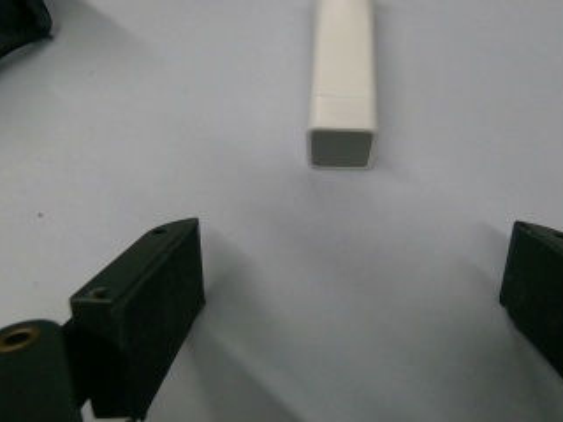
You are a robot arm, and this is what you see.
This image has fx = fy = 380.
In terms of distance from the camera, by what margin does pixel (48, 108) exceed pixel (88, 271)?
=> 1.2 in.
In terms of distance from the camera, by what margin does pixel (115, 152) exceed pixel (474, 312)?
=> 1.4 in.
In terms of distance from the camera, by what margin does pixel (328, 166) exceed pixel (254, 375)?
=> 1.0 in.
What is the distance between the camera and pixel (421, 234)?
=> 4.2 in.
